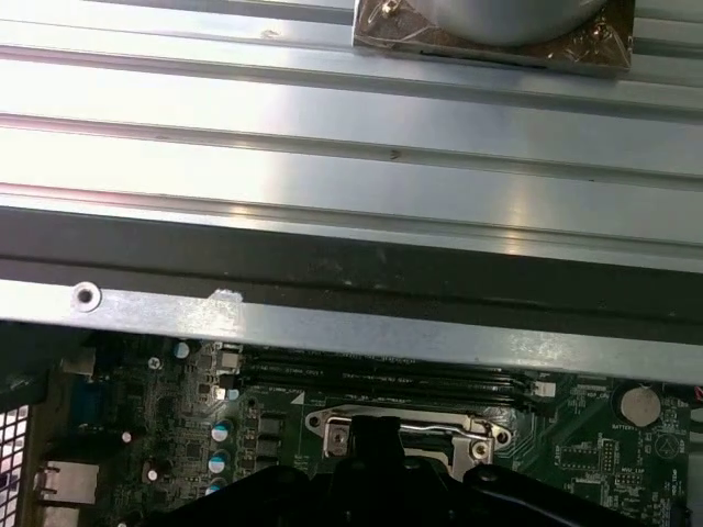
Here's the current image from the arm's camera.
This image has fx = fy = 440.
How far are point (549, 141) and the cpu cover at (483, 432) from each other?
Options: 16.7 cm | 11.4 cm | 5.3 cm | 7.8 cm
16.7 cm
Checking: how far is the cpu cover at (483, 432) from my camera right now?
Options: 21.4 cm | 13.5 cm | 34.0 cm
21.4 cm
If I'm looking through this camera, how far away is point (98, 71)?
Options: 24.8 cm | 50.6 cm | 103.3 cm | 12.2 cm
24.8 cm
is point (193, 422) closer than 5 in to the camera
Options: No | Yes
No
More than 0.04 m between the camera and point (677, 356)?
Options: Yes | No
Yes
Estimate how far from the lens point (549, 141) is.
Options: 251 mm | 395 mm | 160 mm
251 mm
